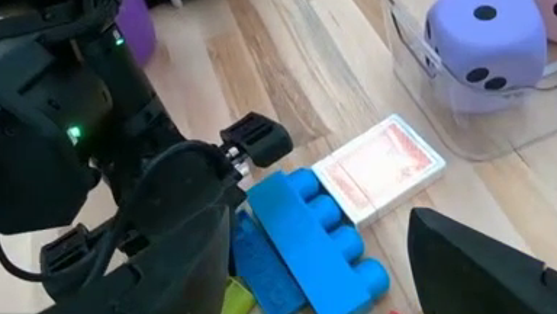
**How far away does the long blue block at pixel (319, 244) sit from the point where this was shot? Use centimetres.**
around 35.4 centimetres

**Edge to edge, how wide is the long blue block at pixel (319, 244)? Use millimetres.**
around 56 millimetres

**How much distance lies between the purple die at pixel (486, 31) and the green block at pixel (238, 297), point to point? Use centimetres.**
around 27.6 centimetres

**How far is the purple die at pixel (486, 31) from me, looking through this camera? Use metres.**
around 0.359 metres

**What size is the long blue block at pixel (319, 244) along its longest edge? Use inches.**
around 5.1 inches

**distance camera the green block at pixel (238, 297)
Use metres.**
around 0.355 metres

